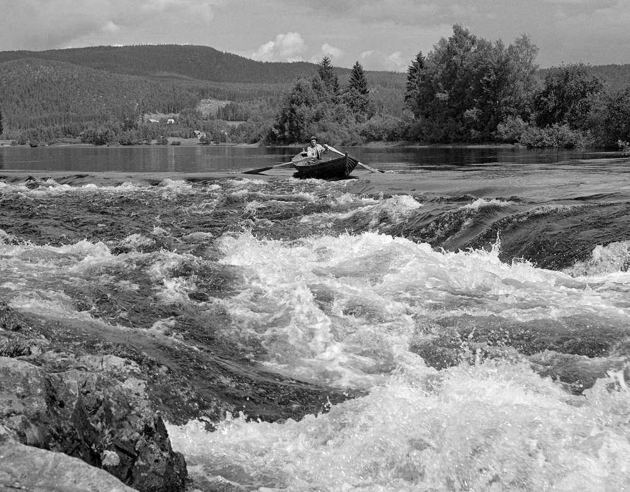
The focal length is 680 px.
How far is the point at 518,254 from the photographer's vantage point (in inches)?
526

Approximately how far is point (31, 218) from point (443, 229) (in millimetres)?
11893

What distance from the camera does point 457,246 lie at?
14506mm

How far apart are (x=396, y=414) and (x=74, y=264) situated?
304 inches

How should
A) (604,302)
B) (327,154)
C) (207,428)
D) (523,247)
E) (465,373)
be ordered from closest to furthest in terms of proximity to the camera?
(207,428), (465,373), (604,302), (523,247), (327,154)

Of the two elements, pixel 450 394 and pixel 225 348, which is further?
pixel 225 348

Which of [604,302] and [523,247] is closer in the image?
[604,302]

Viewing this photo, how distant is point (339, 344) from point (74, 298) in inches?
146

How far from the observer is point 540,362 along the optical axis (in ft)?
24.2

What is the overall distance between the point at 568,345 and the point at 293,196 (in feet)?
54.9

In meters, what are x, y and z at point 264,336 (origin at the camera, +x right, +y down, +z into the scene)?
(-0.62, 1.13, 8.39)

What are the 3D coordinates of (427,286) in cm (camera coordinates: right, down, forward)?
(177, 64, 1069)

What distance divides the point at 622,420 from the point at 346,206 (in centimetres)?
1538

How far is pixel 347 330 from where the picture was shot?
8.66 meters

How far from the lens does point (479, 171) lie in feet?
110

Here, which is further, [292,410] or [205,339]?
[205,339]

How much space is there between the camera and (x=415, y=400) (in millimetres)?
6070

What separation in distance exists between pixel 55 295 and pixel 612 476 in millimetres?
7147

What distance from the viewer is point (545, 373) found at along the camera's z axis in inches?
278

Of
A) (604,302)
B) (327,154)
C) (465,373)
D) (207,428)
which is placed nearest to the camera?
(207,428)

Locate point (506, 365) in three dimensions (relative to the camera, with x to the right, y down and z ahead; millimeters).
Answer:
(2013, 1262, 7166)

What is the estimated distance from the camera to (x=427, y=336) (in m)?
8.38

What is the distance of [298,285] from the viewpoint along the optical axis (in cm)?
1064
